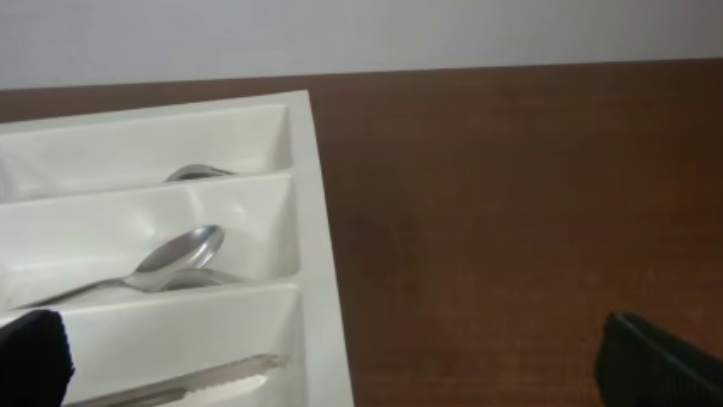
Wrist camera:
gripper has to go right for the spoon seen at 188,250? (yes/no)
No
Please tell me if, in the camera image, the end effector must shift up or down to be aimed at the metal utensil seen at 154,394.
Down
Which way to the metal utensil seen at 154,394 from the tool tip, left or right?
Left
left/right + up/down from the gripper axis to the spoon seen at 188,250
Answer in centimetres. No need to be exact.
Left 9cm; down 14cm
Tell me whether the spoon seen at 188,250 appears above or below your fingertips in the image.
Above
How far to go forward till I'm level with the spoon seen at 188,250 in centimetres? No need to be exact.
About 21cm
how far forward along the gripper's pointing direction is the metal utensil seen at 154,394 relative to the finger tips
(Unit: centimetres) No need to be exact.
About 12cm
